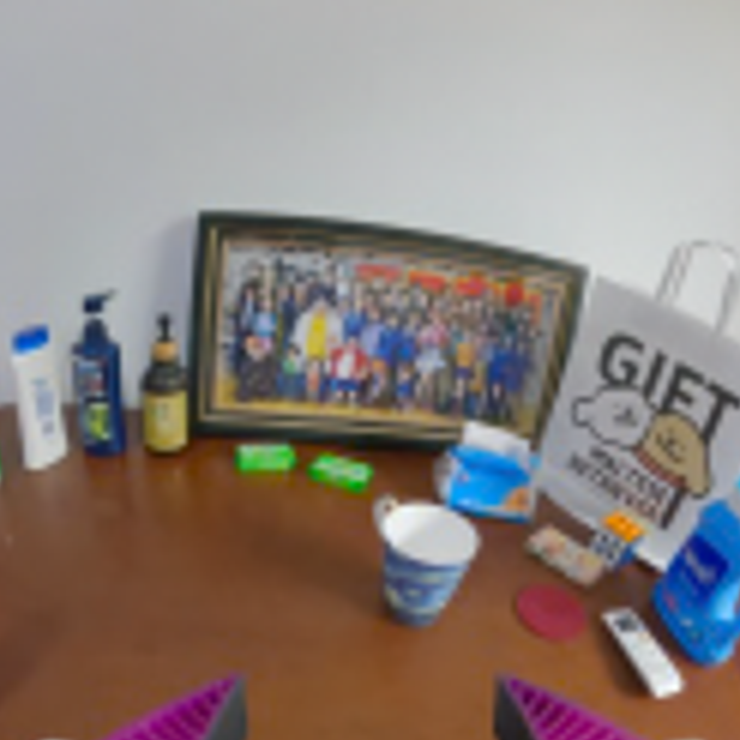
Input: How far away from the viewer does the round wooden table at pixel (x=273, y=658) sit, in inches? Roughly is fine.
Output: Depth: 17 inches.
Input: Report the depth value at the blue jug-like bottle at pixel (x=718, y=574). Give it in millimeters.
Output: Somewhere near 472 millimeters.
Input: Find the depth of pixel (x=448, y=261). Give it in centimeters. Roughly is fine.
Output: Roughly 80 centimeters from the viewpoint.
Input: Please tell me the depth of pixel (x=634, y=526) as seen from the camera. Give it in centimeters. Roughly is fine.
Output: About 63 centimeters.
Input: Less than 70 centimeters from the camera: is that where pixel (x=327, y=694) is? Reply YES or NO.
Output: YES
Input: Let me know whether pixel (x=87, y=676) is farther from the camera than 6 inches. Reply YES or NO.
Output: YES
